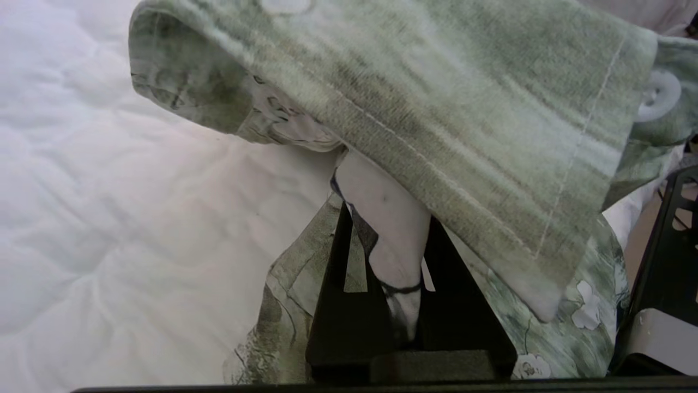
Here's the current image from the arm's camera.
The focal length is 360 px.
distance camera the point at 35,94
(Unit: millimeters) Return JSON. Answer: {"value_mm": 350}
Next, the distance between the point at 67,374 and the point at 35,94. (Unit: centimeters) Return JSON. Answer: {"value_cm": 27.3}
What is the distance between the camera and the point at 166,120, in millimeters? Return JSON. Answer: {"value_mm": 373}
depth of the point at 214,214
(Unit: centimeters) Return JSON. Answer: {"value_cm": 35.2}
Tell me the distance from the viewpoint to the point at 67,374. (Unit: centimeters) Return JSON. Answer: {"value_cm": 28.2}
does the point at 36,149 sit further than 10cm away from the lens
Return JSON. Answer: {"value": true}
